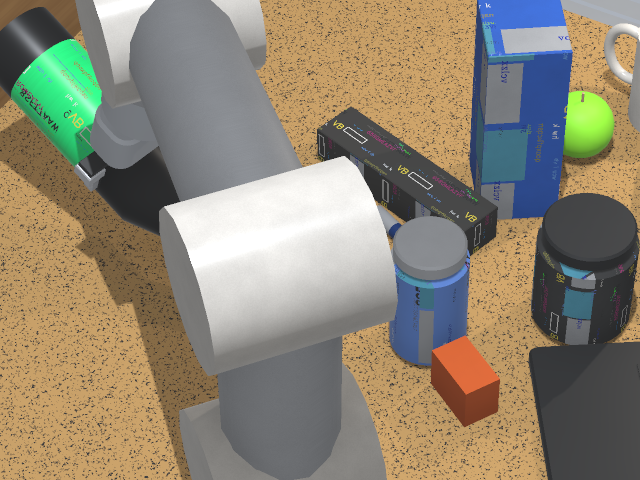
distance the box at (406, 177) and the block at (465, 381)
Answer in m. 0.24
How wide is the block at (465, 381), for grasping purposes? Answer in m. 0.07
